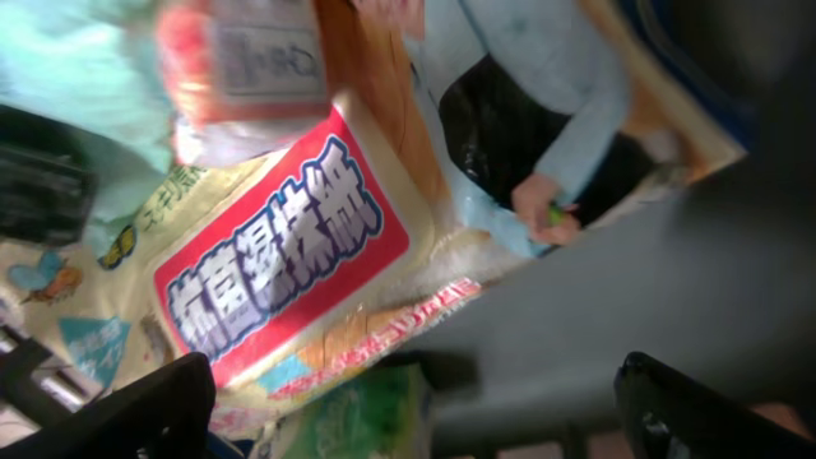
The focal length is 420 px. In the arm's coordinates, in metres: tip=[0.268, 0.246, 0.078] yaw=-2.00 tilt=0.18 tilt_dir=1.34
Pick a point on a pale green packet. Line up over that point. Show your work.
Pale green packet: at (366, 421)
Where the gripper would land: (415, 341)
Error right in the picture ≈ -0.022 m
Error up in the picture ≈ -0.066 m
Picture right, in the arm's axes = (cos(yaw), sin(yaw)) = (cos(-2.00), sin(-2.00)) = (-0.416, -0.909)
Picture up, in the arm's axes = (-sin(yaw), cos(yaw)) = (0.909, -0.416)
Move = error right × picture right + error up × picture up = -0.022 × (-0.416, -0.909) + (-0.066) × (0.909, -0.416) = (-0.051, 0.047) m
New position = tip + move = (0.268, 0.246) + (-0.051, 0.047) = (0.217, 0.293) m
Length of the move = √((-0.051)² + 0.047²) = 0.069 m
Lined up before moving (within 0.02 m)? 0.069 ≥ 0.02, so no
